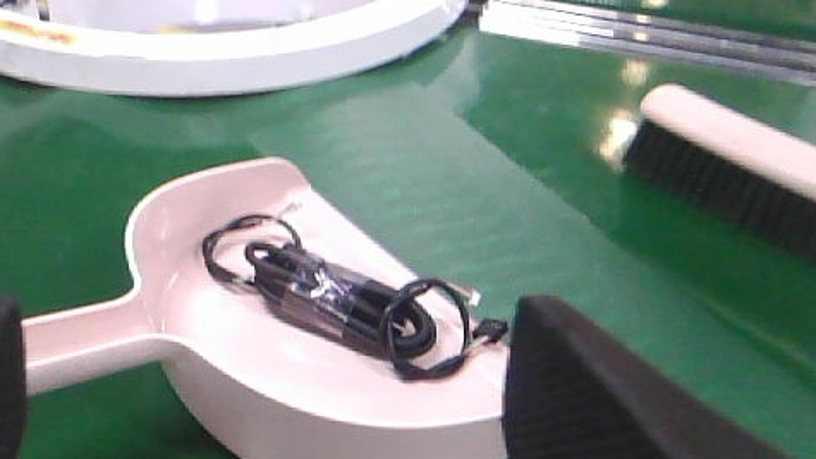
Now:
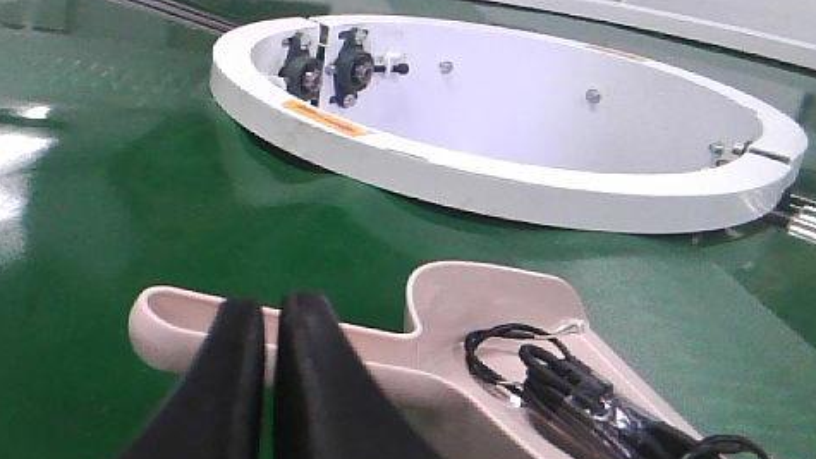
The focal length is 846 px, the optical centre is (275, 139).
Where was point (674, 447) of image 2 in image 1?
[379, 301]
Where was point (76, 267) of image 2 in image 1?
out of view
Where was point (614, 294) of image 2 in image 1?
[333, 146]
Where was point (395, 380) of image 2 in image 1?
[118, 353]
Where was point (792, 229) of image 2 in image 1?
[482, 23]
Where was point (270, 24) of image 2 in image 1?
out of view
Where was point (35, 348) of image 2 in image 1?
out of view
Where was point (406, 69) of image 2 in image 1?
out of view
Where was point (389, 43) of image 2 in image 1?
out of view
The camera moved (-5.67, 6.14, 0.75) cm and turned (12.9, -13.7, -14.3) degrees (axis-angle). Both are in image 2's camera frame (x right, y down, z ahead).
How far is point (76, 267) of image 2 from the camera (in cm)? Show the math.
Match in image 1: out of view, so can't triangulate
Depth ≈ 48.9 cm
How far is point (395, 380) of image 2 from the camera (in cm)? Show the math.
Match in image 1: (118, 353)
Lens distortion: small
Corrected for the turn = (118, 353) rotated by (-12.9, 13.7, 14.3) degrees = (241, 538)
Parallax in y = 538 - 380 = 158 px
Pixels from centre = 538 - 139 = 399 px
Depth = (focal length × move down - pixels from centre × move ahead) / parallax = (846 × 6.14 - 399 × 0.75) / 158 = (5194.44 - 299.25) / 158 = 4895.19 / 158 = 31.0 cm
